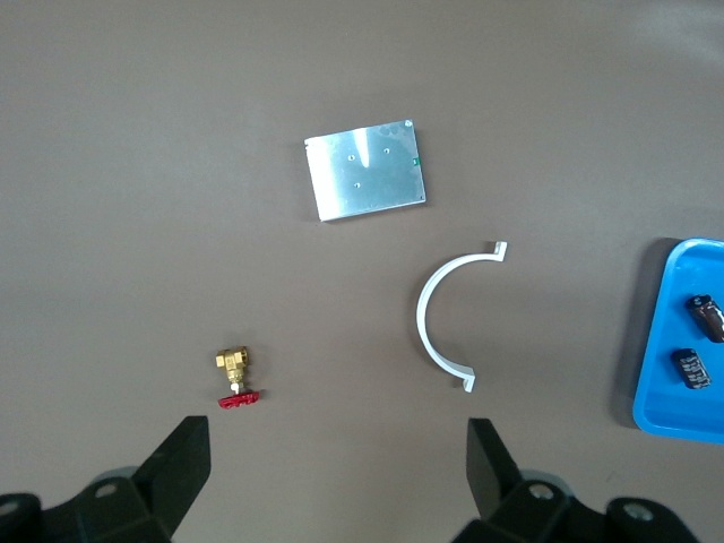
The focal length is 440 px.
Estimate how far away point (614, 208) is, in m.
0.570
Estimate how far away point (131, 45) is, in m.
0.538
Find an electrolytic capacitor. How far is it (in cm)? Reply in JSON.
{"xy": [705, 311], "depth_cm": 56.1}
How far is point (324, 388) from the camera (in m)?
0.594
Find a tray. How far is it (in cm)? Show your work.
Location: (670, 410)
Opposite edges: (678, 243), (678, 437)
Apparent size = 437 - 243 = 194 px
Real size ≈ 25.7 cm
Depth = focal length * real size / apparent size = 440 * 25.7 / 194 = 58.3 cm
